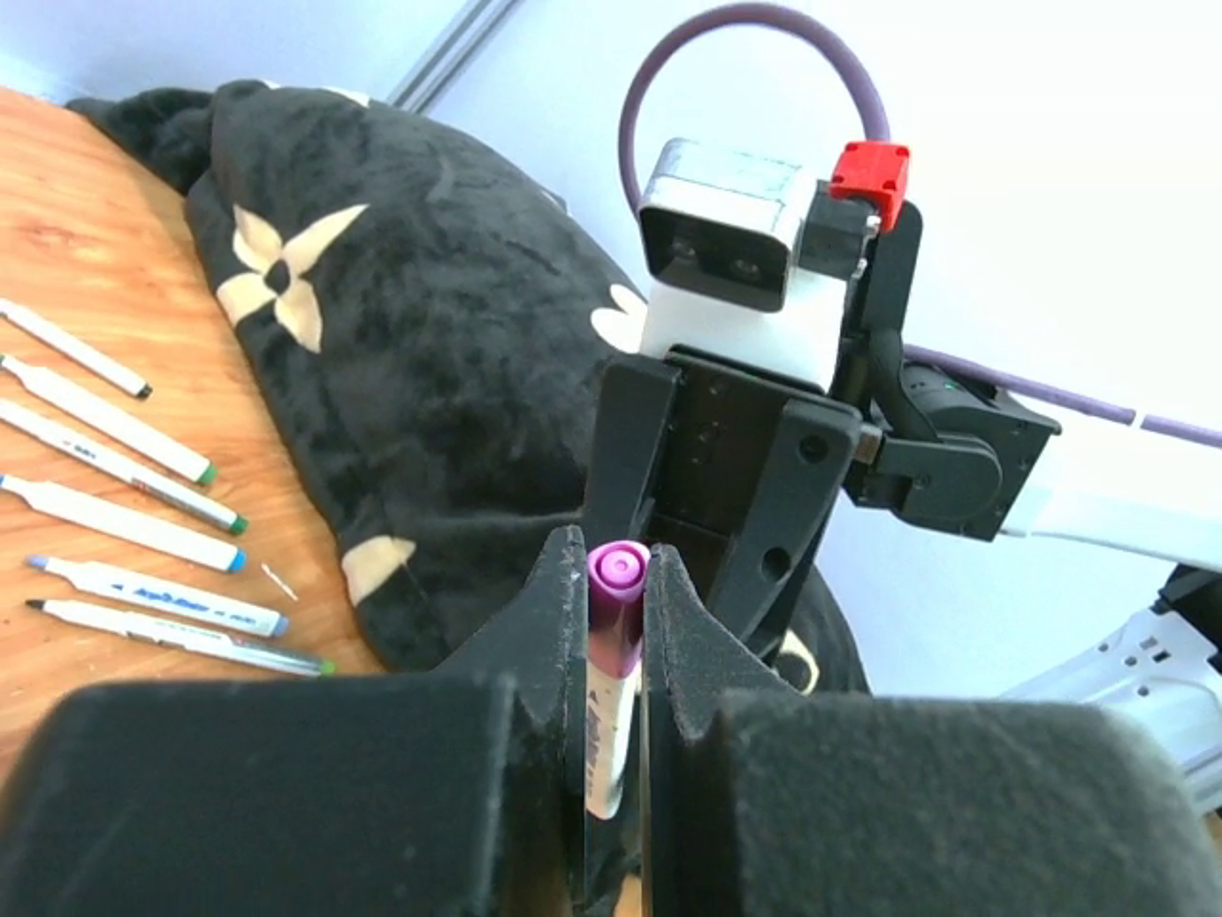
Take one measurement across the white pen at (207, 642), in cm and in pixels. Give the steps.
Real span ≈ 13.1 cm
Opposite edges: (27, 601), (332, 671)
Apparent span = √((332 - 27)² + (671 - 601)²) = 313 px
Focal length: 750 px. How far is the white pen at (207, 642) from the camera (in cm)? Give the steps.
Distance from the camera = focal length × real span / apparent span = 750 × 13.1 / 313 = 31.4 cm
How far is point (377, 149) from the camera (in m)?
0.529
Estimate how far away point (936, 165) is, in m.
0.682
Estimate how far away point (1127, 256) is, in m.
0.646
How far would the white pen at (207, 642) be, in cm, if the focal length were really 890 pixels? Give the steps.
Distance from the camera = focal length × real span / apparent span = 890 × 13.1 / 313 = 37.2 cm
